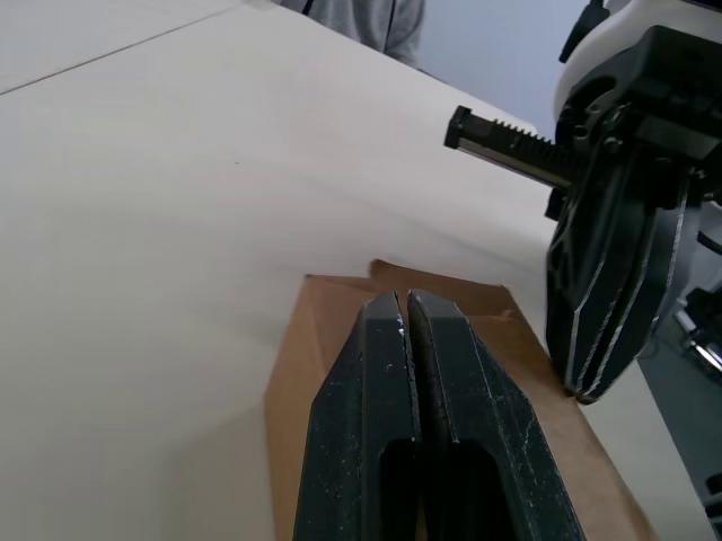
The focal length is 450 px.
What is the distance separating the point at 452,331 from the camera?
7.3cm

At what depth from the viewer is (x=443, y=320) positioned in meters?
0.075

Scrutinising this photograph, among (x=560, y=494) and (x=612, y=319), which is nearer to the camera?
(x=560, y=494)

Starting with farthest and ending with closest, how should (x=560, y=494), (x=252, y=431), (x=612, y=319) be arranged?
(x=252, y=431) → (x=612, y=319) → (x=560, y=494)

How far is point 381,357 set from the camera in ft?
0.222

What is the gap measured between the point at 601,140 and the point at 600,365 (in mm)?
64

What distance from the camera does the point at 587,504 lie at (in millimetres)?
87

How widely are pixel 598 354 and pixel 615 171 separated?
0.171 feet

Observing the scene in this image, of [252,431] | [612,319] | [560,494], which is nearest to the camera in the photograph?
[560,494]

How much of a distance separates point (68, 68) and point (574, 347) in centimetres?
32.5

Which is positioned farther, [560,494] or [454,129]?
[454,129]

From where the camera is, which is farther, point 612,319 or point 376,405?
point 612,319

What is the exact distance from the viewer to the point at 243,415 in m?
0.139

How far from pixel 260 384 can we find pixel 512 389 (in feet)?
0.335

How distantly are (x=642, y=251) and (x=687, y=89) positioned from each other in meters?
0.042

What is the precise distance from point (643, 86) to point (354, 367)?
100mm

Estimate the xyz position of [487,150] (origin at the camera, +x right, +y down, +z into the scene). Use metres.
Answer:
(0.041, -0.039, 0.144)

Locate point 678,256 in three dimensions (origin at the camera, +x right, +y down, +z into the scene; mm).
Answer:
(75, -3, 104)

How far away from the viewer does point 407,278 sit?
0.119 metres

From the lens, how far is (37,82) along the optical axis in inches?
9.77

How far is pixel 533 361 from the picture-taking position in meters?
0.110

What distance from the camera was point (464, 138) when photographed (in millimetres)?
146

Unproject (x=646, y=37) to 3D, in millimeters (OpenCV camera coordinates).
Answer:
(71, -58, 109)
